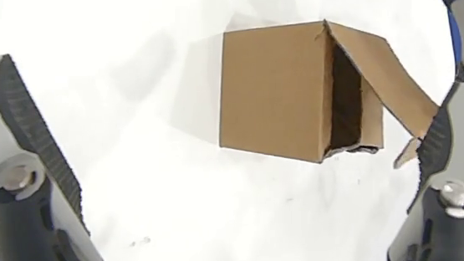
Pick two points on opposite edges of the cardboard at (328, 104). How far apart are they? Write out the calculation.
Actual span: about 7.9 cm
Edge pixels: (327, 157), (330, 23)
Apparent span = sqrt((330 - 327)^2 + (157 - 23)^2) = 134 px
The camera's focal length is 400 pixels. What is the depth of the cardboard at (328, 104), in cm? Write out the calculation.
Distance = focal length * actual span / apparent span = 400 * 7.9 / 134 = 23.6 cm
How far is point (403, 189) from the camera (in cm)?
51.0
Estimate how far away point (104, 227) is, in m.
0.213
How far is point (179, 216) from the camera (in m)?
0.251
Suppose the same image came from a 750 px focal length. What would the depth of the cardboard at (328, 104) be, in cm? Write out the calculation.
Distance = focal length * actual span / apparent span = 750 * 7.9 / 134 = 44.2 cm
